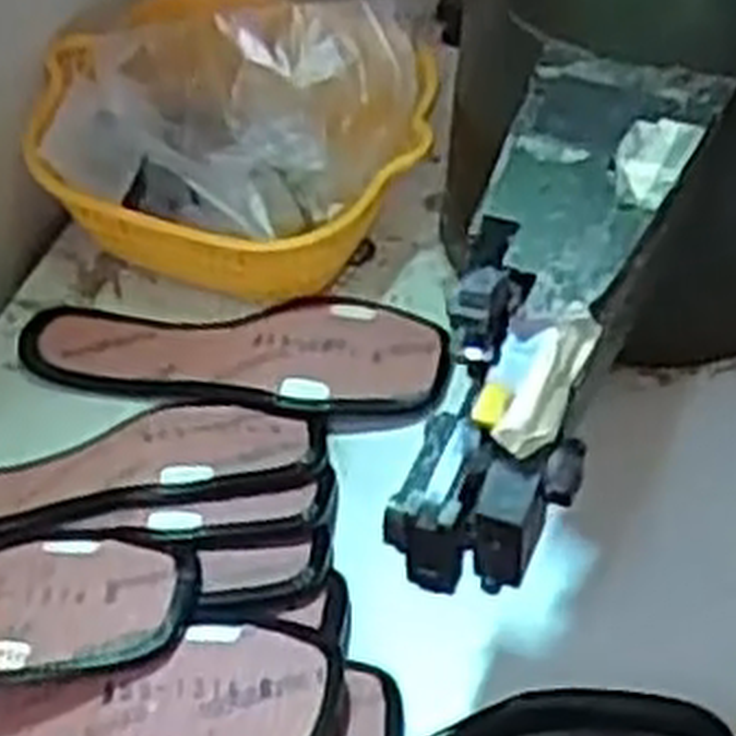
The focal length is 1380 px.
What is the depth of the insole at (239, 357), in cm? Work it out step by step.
Endpoints: (20, 363), (452, 363)
Real size ~ 22.4 cm
Apparent size = 452 - 20 = 432 px
Depth = focal length * real size / apparent size = 1380 * 22.4 / 432 = 71.6 cm
